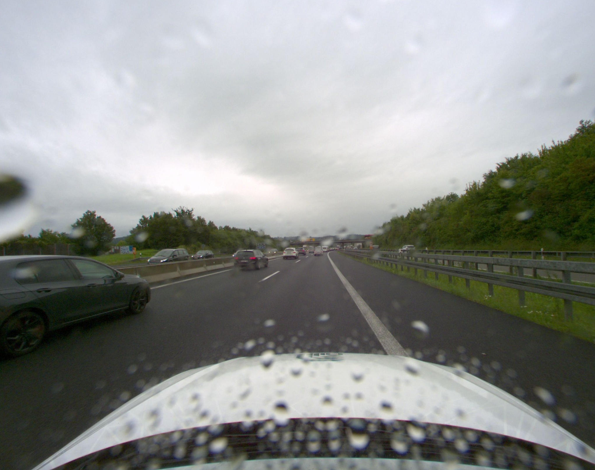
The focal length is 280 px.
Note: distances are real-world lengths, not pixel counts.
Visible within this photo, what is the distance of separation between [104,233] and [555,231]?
60.1 m

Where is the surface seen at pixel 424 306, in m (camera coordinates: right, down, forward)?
(3.22, 1.79, 6.93)

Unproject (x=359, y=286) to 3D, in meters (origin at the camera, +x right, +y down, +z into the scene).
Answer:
(2.39, 1.96, 10.60)

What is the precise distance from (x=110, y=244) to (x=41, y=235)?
41124 mm

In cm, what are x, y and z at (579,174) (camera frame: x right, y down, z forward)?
(2392, -505, 2261)

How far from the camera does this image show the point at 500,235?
33336mm

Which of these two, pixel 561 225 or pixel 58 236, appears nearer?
pixel 561 225

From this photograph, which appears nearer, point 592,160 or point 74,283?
point 74,283

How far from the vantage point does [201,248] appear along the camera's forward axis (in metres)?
72.5

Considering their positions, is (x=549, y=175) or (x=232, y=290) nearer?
(x=232, y=290)

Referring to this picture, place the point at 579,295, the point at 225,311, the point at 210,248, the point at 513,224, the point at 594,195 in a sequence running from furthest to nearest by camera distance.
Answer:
the point at 210,248, the point at 513,224, the point at 594,195, the point at 225,311, the point at 579,295

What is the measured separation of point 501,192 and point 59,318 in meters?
42.5

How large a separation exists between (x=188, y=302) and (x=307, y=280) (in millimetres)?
6278

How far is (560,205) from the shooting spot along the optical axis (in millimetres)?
24227

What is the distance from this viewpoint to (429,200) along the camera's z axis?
75941mm

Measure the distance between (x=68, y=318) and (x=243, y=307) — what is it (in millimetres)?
3503

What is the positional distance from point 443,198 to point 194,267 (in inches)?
2796

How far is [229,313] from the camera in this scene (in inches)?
266

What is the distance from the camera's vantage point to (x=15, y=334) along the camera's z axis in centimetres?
429

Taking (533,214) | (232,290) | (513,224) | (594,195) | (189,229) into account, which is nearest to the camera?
(232,290)

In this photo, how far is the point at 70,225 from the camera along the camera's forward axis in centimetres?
4789

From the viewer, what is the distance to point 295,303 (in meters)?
7.83

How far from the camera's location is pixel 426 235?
5798cm
